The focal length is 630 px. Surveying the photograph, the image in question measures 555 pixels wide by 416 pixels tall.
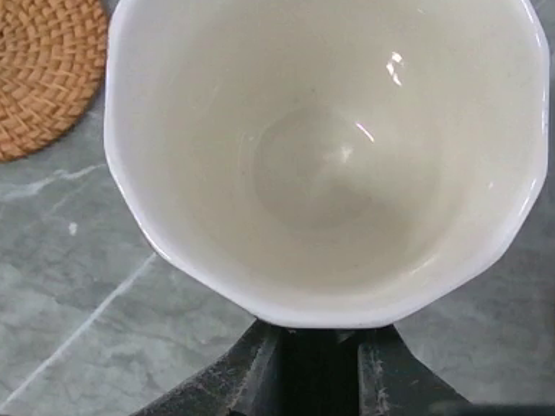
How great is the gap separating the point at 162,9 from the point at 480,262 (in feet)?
0.248

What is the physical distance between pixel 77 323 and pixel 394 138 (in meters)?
0.184

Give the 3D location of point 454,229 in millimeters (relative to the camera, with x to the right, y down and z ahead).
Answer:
(37, 4, 127)

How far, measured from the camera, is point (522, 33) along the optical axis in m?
0.115

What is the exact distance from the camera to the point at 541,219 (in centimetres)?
28.7

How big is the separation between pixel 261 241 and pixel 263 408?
2.08 inches

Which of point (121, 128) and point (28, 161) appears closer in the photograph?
point (121, 128)

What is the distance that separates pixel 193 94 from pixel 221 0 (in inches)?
0.75

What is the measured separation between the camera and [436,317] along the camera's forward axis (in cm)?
27.7

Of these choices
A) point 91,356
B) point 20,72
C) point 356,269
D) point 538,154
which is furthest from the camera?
point 20,72

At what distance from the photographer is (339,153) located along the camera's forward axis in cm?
15.2

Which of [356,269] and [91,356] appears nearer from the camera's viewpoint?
[356,269]

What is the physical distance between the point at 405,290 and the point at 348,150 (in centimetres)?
4.6

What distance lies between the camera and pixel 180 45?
0.126m

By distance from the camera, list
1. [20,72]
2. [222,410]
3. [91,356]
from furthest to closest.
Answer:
[20,72], [91,356], [222,410]

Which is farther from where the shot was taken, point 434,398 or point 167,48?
point 167,48

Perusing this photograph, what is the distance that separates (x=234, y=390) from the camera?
0.090 meters

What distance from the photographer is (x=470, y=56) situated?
126 mm

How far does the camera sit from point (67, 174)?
0.289 m

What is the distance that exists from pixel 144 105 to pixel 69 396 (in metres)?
0.190

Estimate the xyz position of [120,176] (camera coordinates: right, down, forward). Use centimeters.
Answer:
(-2.7, -0.5, 11.3)

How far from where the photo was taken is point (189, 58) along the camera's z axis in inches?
5.04

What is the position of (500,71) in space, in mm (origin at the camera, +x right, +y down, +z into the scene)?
(44, -27, 121)
